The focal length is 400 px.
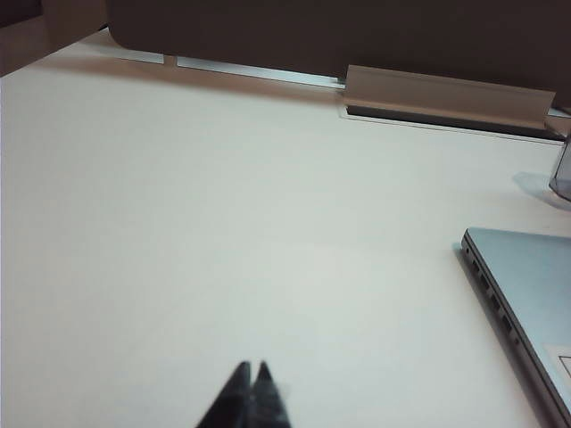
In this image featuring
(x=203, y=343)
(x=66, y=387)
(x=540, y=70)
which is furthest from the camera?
(x=540, y=70)

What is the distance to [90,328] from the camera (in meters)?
0.261

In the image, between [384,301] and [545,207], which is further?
[545,207]

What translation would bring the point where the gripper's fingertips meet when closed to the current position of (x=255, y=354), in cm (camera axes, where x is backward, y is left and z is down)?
(-16.5, 1.5, 5.1)

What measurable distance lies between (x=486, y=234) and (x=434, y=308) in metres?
0.098

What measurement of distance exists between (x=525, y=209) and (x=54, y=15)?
290.5cm

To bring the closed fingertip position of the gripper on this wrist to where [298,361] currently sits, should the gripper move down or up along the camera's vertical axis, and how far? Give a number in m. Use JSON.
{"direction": "down", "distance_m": 0.056}

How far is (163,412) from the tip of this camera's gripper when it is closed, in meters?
0.158

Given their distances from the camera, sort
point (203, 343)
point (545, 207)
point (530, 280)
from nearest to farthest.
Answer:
1. point (203, 343)
2. point (530, 280)
3. point (545, 207)

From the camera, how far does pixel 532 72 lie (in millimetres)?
720

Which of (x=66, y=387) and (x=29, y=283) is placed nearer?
(x=66, y=387)

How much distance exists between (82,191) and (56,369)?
0.654ft

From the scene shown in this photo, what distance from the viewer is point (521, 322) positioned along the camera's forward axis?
0.280m

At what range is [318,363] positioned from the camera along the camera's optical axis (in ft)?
0.851

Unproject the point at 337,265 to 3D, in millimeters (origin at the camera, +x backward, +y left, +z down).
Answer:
(-342, -38, 42)

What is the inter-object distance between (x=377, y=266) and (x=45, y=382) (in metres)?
0.248

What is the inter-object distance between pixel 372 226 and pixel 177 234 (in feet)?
0.606

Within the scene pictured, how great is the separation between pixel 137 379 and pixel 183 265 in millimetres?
100

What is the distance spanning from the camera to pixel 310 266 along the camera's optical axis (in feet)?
1.104

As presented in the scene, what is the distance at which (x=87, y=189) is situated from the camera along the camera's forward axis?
39.1cm

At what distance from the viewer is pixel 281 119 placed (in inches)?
23.78

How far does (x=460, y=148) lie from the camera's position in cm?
59.2

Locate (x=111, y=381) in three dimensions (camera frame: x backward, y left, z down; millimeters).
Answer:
(-234, 104, 95)

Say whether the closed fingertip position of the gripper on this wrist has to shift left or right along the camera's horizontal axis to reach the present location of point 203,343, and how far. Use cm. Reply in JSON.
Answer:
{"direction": "left", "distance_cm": 4.8}

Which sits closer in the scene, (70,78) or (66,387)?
(66,387)

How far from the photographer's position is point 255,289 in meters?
0.307

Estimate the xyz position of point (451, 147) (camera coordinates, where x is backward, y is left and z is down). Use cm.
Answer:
(-59.1, -23.1, -9.8)
